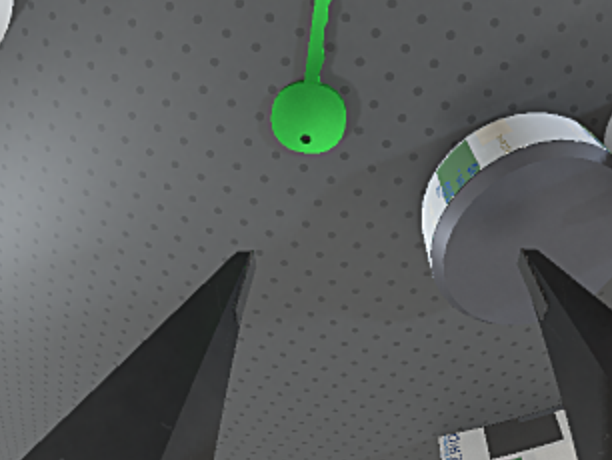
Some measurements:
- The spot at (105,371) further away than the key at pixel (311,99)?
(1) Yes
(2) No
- (1)
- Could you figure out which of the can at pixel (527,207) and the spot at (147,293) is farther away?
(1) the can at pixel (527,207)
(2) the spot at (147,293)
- (2)
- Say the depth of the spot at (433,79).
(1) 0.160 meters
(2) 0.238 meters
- (1)
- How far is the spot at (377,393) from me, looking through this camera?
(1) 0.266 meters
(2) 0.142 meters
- (1)
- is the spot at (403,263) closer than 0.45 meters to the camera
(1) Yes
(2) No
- (1)
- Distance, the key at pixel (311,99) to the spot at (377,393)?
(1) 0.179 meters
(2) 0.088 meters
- (1)
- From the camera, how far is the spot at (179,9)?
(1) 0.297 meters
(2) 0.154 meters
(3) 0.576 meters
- (2)
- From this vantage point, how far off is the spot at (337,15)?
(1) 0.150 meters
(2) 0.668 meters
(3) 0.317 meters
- (1)
